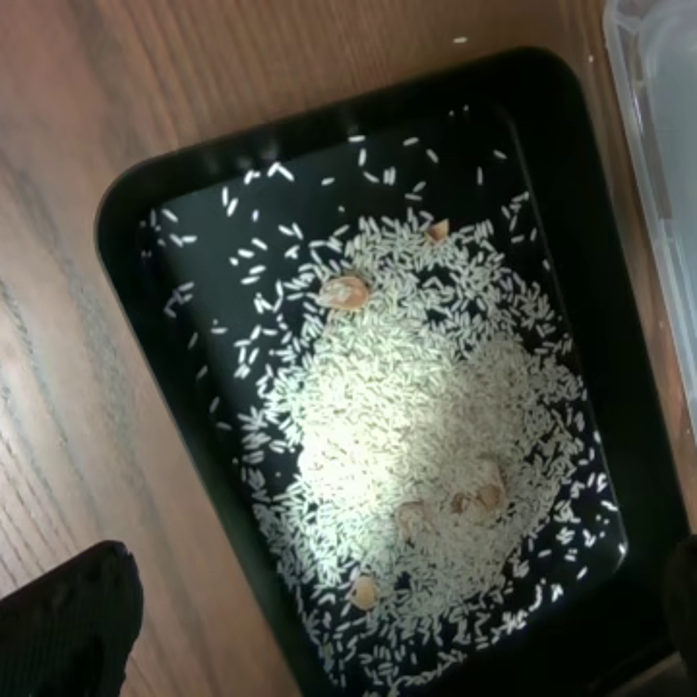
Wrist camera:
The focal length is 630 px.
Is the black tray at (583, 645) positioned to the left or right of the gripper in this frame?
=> right
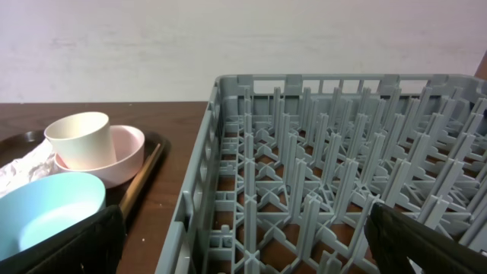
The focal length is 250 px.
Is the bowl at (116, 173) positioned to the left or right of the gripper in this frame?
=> left
